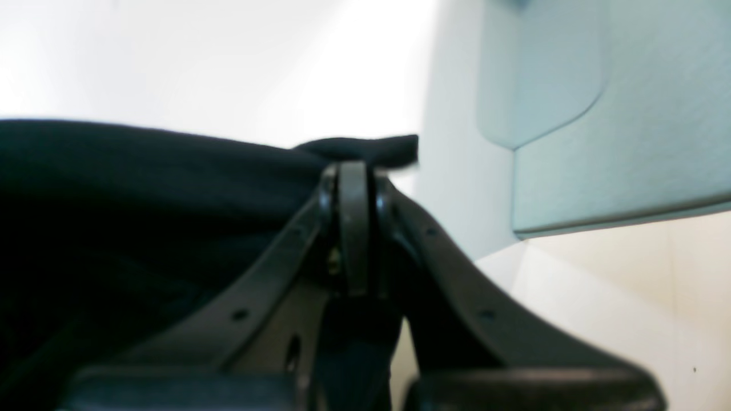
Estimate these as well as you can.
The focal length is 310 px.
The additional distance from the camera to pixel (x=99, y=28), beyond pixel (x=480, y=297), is 17 centimeters.
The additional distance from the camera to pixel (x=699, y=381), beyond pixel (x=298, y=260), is 36 centimeters.
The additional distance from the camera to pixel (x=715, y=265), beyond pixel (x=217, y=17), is 25 centimeters.
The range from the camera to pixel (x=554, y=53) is 35 centimeters.
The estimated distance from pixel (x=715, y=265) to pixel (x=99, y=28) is 86 centimeters.
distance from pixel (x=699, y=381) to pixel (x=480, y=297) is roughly 63 centimeters
